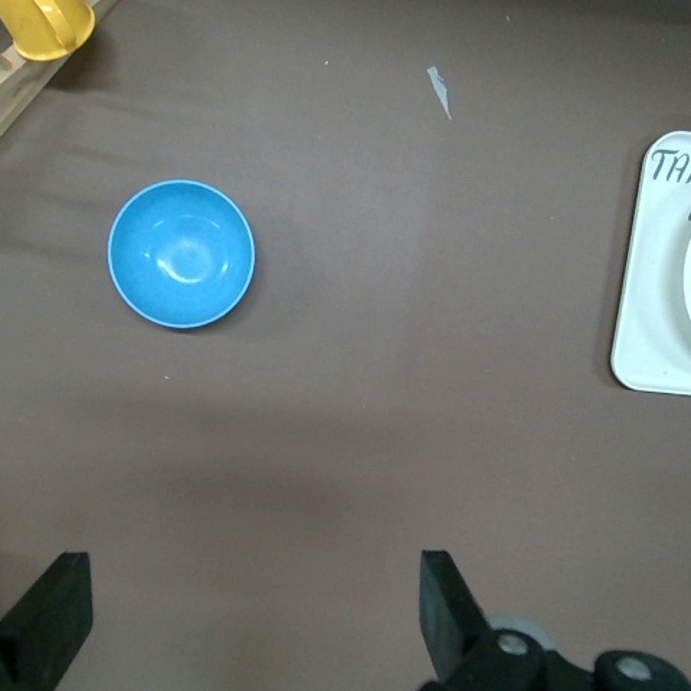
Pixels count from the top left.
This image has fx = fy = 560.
Relative position in the image: is the tray seen at column 660, row 356 right or left of the yellow cup seen at column 49, row 29?
right

which direction does the blue bowl seen at column 180, row 241 need to be dragged to reach the tray seen at column 660, row 356, right or left?
right

Is the blue bowl seen at column 180, row 241 too wide for the robot's fingers, which open to 0.09 meters?
yes

Assuming the yellow cup seen at column 49, row 29 stays put, should the tray seen at column 660, row 356 be carried down or up in the picture to reach it?
up

If the robot picked up the tray seen at column 660, row 356, which way would it have to carry it in the image to reach the blue bowl seen at column 180, row 241, down or up?
up

